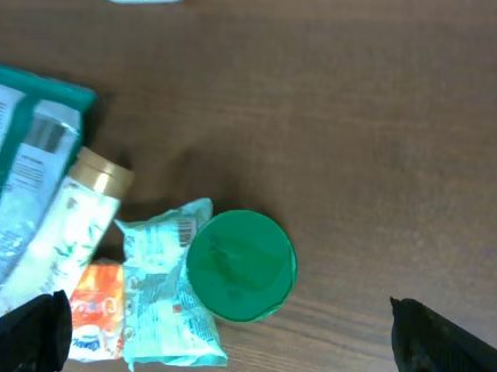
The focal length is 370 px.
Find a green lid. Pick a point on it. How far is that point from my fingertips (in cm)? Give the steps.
Where the fingertips would meet: at (222, 318), depth ≈ 9.5 cm
Green lid: at (240, 261), depth ≈ 22.1 cm
Ahead = object depth − fingertip depth = 22.1 − 9.5 = 12.6 cm
Right of the fingertips ≈ 1.1 cm
Down from the fingertips ≈ 1.2 cm
Distance = √(ahead² + right² + down²) = √(12.6² + 1.1² + 1.2²) = 12.7 cm
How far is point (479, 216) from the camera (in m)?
0.278
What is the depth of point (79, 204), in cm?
28.9
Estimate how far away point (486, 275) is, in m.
0.270
